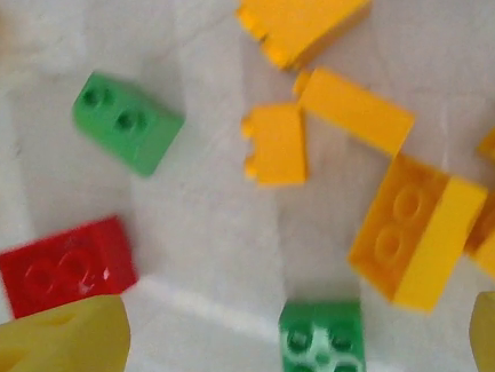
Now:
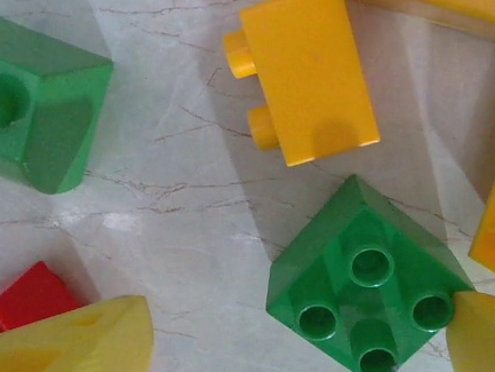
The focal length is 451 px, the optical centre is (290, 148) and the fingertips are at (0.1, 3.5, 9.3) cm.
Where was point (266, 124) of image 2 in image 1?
[251, 163]
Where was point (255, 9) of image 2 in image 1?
[258, 109]
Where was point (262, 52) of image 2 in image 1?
[255, 128]
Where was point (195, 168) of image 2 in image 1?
[213, 179]
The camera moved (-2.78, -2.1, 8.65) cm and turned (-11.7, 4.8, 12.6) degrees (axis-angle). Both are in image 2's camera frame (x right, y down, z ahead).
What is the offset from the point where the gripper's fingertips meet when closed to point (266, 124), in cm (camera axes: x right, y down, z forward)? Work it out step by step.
Match in image 1: (251, 163)
Lens distortion: small
Corrected for the turn = (251, 163) rotated by (11.7, -4.8, -12.6) degrees = (206, 83)
Shift in x = 206 - 266 = -60 px
Pixels from centre = 206 - 290 = -84 px
Depth = (focal length · move right - pixels from centre · move ahead) / shift = (451 · (-2.78) - (-84) · 8.65) / (-60) = (-1253.78 - (-726.6)) / (-60) = -527.18 / (-60) = 8.8 cm
Right of the camera = (x - centre x) · depth / focal length = (266 - 290) · 8.8 / 451 = -0.5 cm
Down from the camera = (y - centre y) · depth / focal length = (124 - 148) · 8.8 / 451 = -0.5 cm
Offset = (right, down, depth) - fingertips = (-0.5, -0.5, 8.8) - (0.1, 3.5, 9.3) = (-0.6, -4.0, -0.5) cm
Between the fingers? no
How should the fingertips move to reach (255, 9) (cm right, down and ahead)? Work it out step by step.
Match in image 1: (258, 109)
Lens distortion: small
Corrected for the turn = (258, 109) rotated by (11.7, -4.8, -12.6) degrees = (199, 26)
Shift in x = 199 - 255 = -56 px
Pixels from centre = 199 - 290 = -91 px
Depth = (focal length · move right - pixels from centre · move ahead) / shift = (451 · (-2.78) - (-91) · 8.65) / (-56) = (-1253.78 - (-787.15)) / (-56) = -466.63 / (-56) = 8.3 cm
Right of the camera = (x - centre x) · depth / focal length = (255 - 290) · 8.3 / 451 = -0.6 cm
Down from the camera = (y - centre y) · depth / focal length = (9 - 148) · 8.3 / 451 = -2.6 cm
Offset = (right, down, depth) - fingertips = (-0.6, -2.6, 8.3) - (0.1, 3.5, 9.3) = (-0.7, -6.1, -1.0) cm
Between the fingers? no
